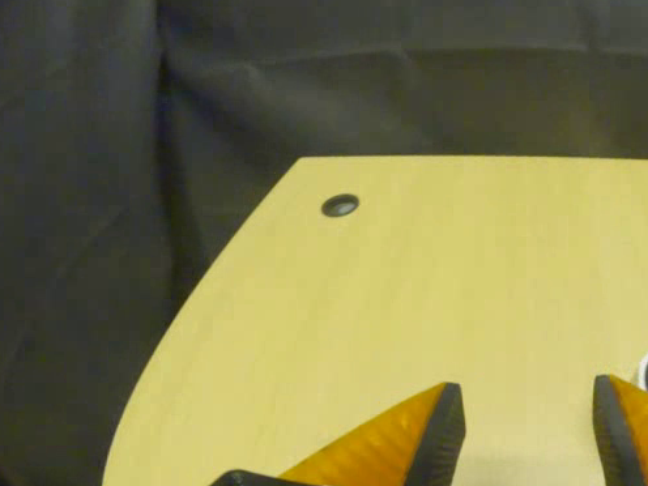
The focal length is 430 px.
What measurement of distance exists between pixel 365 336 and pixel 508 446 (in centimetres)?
18.2

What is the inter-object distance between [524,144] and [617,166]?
0.518 feet

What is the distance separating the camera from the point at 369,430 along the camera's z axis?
11.7 cm

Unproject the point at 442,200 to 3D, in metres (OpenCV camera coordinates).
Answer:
(0.160, -0.066, 0.543)

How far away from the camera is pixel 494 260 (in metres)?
0.425

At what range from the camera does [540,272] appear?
1.272 feet

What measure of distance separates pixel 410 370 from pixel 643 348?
0.213 m

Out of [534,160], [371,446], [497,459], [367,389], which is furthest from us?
[534,160]

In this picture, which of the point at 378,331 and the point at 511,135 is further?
the point at 511,135

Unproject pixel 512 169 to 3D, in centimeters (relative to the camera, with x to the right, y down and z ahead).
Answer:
(27.6, -12.6, 55.8)

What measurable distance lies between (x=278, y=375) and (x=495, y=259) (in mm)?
274

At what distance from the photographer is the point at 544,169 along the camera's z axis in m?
0.536

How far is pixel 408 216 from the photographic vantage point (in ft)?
1.764

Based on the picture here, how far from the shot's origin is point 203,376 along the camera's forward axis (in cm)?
42.9

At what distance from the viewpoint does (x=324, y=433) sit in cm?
33.4

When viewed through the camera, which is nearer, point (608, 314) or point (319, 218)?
point (608, 314)

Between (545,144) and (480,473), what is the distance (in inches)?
21.80

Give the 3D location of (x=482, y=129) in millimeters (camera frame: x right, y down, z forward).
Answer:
(244, -206, 599)

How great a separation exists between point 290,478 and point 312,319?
1.147 feet

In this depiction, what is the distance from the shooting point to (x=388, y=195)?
0.592m

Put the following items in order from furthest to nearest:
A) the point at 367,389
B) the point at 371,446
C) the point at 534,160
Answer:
the point at 534,160, the point at 367,389, the point at 371,446

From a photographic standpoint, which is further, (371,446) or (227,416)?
(227,416)

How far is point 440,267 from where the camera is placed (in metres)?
0.444
